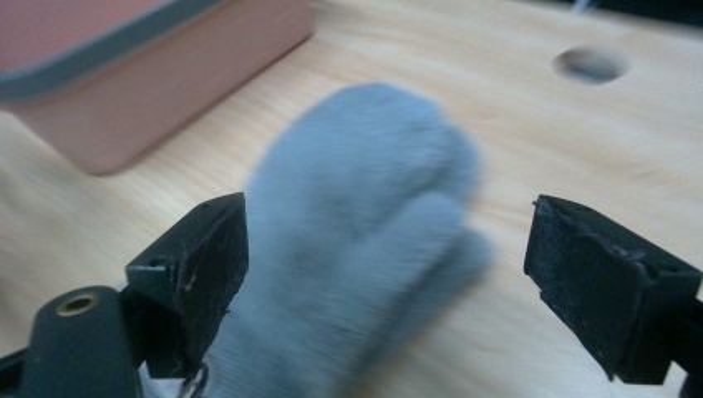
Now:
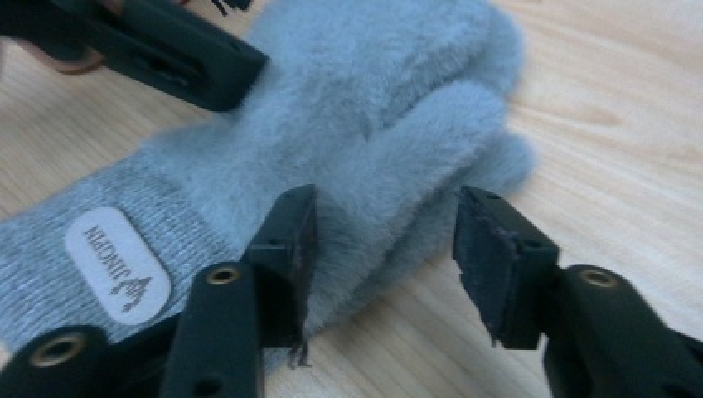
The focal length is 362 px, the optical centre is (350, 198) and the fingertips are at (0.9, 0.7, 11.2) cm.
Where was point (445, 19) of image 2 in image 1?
[414, 147]
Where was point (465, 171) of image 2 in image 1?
[436, 262]
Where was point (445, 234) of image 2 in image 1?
[428, 317]
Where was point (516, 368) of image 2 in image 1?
out of view
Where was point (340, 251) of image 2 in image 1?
[339, 334]
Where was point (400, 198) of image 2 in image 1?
[387, 285]
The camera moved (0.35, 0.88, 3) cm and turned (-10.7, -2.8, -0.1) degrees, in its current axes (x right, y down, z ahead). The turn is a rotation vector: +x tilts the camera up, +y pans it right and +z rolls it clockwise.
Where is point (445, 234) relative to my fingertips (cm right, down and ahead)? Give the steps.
Same point in image 1: (428, 317)
Lens distortion: small
Corrected for the turn = (428, 317) rotated by (10.7, 2.8, 0.1) degrees = (443, 247)
Disparity in y = 247 - 234 = 13 px
Pixels from centre = 247 - 198 = 49 px
Depth = (focal length * move down - pixels from centre * move ahead) / disparity = (362 * 0.88 - 49 * 3) / 13 = (318.56 - 147) / 13 = 171.56 / 13 = 13.2 cm
Right of the camera = (x - centre x) * depth / focal length = (445 - 350) * 13.2 / 362 = 3.5 cm
Down from the camera = (y - centre y) * depth / focal length = (234 - 198) * 13.2 / 362 = 1.3 cm
From the fingertips = (right, down, depth) - fingertips = (3.5, 1.3, 13.2) - (0.9, 0.7, 11.2) = (2.6, 0.6, 2.0) cm
Between the fingers? no
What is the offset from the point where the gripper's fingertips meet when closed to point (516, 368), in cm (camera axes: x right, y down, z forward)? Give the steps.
Same point in image 1: out of view, so can't triangulate
Estimated depth ≈ 13.1 cm
Right of the camera = (x - centre x) * depth / focal length = (516 - 350) * 13.1 / 362 = 6.0 cm
Down from the camera = (y - centre y) * depth / focal length = (368 - 198) * 13.1 / 362 = 6.2 cm
From the fingertips = (right, down, depth) - fingertips = (6.0, 6.2, 13.1) - (0.9, 0.7, 11.2) = (5.1, 5.5, 1.9) cm
Between the fingers? no
